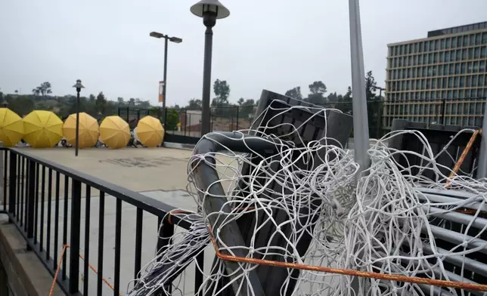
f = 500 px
Which of these is closer to the viewer: the handrail or the orange rope at 462,158?
the orange rope
